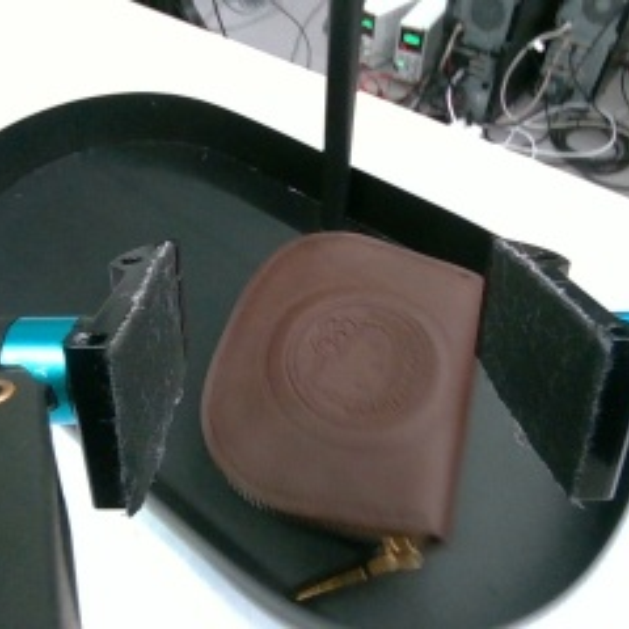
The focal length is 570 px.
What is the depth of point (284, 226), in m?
0.26
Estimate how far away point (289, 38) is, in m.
1.76
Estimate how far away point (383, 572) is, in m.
0.17
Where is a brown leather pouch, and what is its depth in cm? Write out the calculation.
Position in the image: (339, 373)
Edge pixels: (213, 363), (467, 401)
Apparent size = √((467 - 213)² + (401 - 363)²) = 257 px
Real size ≈ 7.9 cm
Distance from the camera = focal length · real size / apparent size = 570 · 7.9 / 257 = 17.5 cm
